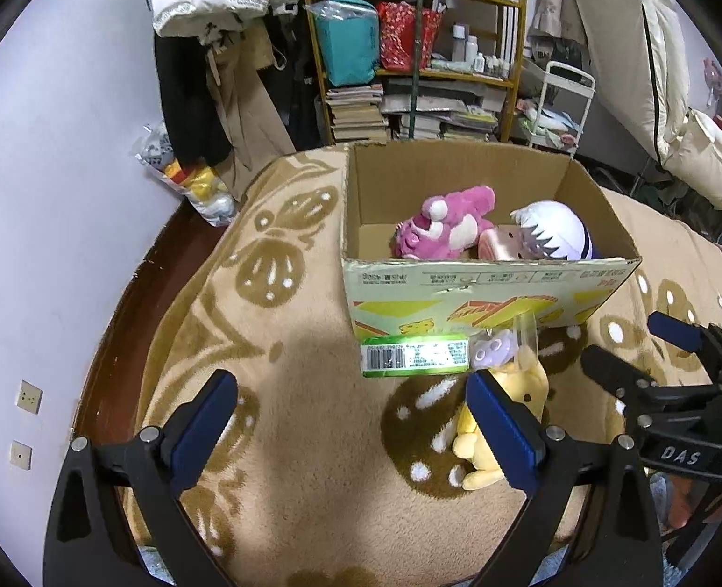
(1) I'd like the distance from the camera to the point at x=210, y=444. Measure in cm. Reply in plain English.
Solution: The distance from the camera to the point at x=210, y=444 is 7.5 centimeters.
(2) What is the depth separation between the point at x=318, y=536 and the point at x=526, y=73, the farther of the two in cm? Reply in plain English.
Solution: Seen from the camera, the point at x=526, y=73 lies further off than the point at x=318, y=536 by about 48.3 centimeters.
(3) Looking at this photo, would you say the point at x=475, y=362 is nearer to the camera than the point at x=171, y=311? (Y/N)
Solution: Y
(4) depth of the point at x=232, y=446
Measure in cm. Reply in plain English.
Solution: The point at x=232, y=446 is at a depth of 21.3 centimeters.
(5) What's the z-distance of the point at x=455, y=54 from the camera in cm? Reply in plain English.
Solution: From the lens, the point at x=455, y=54 is about 71.4 centimeters away.
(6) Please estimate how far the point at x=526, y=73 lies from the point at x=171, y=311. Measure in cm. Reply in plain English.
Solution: The straight-line distance between the point at x=526, y=73 and the point at x=171, y=311 is 119.4 centimeters.
